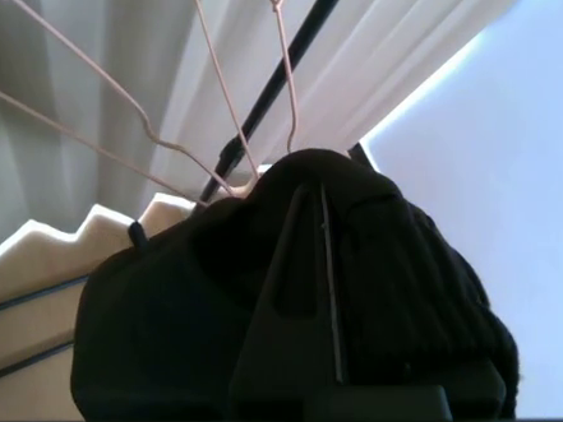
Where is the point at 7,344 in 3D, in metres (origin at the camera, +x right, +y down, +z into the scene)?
(-0.714, 0.350, 1.135)

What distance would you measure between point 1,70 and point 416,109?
4.322 ft

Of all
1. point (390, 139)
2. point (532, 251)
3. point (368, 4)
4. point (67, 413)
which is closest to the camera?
point (368, 4)

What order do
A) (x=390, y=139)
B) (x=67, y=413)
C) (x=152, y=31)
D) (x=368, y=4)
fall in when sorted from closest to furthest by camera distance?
(x=152, y=31) < (x=368, y=4) < (x=67, y=413) < (x=390, y=139)

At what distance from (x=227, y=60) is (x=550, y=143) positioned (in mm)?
978

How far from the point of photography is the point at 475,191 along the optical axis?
4.772 feet

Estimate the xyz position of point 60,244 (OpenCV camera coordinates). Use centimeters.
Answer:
(-65.7, 9.9, 129.1)

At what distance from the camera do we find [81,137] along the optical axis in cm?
92.1

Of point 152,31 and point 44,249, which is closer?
point 152,31

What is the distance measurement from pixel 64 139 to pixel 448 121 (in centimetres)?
121.4

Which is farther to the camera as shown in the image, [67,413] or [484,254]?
[484,254]

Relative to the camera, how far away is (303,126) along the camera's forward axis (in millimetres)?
1379

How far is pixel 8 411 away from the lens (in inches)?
42.13

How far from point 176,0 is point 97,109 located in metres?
0.324

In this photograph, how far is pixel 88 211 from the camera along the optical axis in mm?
1291

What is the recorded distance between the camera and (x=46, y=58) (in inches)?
25.83

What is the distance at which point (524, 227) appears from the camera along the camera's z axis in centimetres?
134.0

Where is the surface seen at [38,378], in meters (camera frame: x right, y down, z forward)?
(-0.630, 0.436, 1.129)

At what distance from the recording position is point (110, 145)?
3.328ft

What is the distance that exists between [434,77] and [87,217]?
125.9 cm

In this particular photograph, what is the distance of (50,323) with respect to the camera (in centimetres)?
119.3

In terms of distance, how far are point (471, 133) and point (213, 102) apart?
90.4 centimetres

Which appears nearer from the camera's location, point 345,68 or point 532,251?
point 345,68
